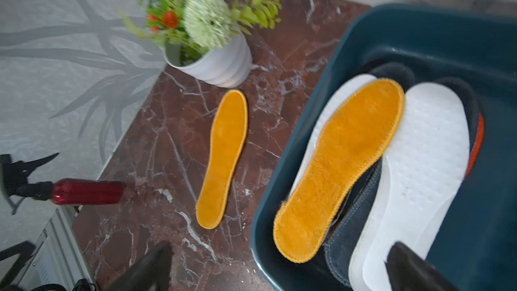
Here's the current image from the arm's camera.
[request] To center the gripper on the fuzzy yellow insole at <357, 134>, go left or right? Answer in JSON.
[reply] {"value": "right"}
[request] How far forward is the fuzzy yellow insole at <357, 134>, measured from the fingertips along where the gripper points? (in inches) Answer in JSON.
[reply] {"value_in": 6.7}
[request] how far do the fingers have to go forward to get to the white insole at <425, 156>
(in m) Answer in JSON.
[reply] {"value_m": 0.135}
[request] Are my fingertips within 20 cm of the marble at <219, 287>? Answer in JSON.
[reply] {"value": false}
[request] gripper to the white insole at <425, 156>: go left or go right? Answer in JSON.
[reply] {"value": "right"}
